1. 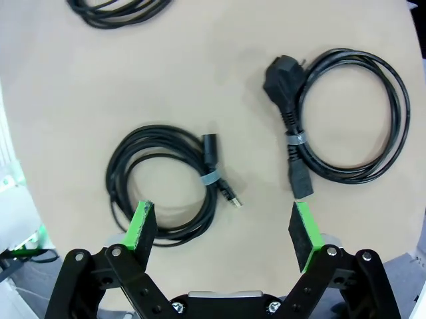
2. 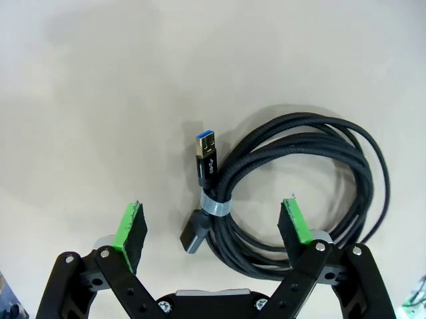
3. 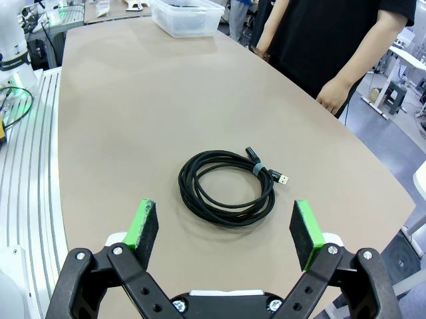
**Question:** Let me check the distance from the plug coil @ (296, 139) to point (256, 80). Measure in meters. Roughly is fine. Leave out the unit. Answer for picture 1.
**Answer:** 0.07

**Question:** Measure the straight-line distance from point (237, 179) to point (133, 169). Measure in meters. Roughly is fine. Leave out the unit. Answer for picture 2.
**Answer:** 0.07

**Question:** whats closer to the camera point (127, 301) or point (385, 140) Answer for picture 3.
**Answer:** point (127, 301)

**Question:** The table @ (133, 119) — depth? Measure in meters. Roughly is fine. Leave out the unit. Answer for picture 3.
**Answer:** 0.43

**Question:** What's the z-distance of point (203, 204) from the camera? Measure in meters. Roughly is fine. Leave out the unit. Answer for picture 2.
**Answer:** 0.15

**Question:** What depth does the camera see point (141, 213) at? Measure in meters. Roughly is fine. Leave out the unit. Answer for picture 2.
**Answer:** 0.14

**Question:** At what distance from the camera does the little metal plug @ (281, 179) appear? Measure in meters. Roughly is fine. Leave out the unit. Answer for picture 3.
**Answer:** 0.35

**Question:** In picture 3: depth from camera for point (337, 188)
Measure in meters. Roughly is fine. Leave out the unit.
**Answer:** 0.38

